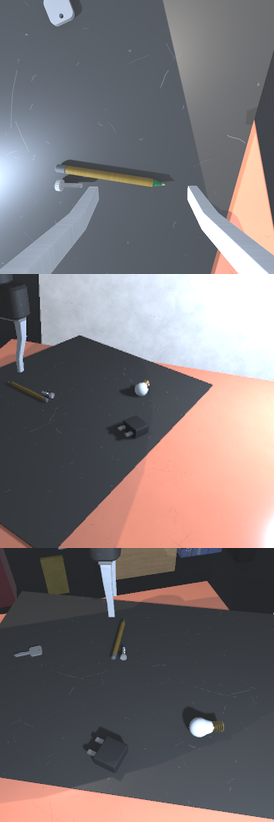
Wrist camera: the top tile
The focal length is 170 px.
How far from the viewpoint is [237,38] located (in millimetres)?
142

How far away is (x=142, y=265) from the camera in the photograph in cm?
20.3

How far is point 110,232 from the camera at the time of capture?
7.75 inches

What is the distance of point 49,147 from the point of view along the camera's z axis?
0.591ft

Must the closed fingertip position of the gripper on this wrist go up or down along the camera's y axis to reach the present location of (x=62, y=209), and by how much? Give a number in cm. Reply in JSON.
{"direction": "down", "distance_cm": 4.4}

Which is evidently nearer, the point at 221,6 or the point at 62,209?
the point at 221,6

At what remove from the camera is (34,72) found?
164 millimetres

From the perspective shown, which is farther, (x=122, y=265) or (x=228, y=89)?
(x=122, y=265)

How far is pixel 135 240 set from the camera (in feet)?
0.644

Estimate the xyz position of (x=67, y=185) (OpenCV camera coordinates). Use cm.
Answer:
(-7.4, 5.2, 17.9)

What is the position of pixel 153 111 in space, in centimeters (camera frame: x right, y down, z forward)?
(1.6, -2.5, 16.2)

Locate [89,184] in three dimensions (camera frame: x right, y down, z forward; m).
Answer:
(-0.053, 0.052, 0.186)

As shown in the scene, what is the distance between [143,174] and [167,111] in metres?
0.069

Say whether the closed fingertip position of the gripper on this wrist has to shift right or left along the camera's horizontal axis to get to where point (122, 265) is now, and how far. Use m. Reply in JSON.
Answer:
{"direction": "left", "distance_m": 0.021}

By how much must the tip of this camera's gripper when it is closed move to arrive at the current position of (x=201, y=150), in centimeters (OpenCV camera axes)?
(5.9, -2.8, 4.3)

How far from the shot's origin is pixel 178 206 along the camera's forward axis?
0.596 feet

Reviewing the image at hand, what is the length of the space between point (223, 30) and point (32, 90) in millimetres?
185

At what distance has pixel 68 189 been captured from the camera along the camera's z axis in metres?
0.190

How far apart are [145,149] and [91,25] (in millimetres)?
125

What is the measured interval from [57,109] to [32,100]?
2.7cm

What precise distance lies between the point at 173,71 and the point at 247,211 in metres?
0.164

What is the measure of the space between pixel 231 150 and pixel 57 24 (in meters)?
0.198

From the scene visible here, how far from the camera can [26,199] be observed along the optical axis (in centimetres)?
19.8

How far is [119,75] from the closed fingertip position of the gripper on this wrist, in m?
0.106

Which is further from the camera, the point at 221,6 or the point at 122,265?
the point at 122,265
